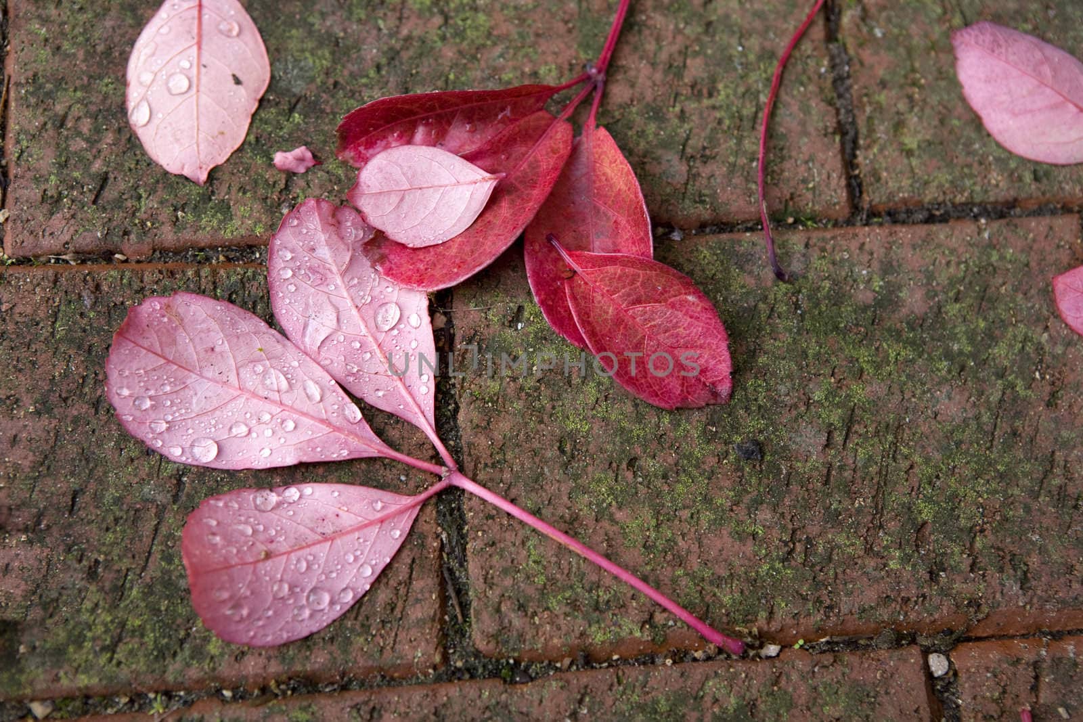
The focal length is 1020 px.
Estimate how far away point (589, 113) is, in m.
0.272
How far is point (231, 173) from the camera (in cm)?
26.1
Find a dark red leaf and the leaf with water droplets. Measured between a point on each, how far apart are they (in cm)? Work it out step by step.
Dark red leaf: at (584, 223), depth: about 25.0 cm
Leaf with water droplets: at (227, 389), depth: about 23.5 cm
Difference across the image: about 9.3 cm
Depth difference = 25.0 - 23.5 = 1.5 cm
Distance = sqrt(difference across the image^2 + depth difference^2) = sqrt(9.3^2 + 1.5^2) = 9.4 cm
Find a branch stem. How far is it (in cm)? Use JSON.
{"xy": [600, 562], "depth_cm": 23.9}
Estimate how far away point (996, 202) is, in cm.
27.5
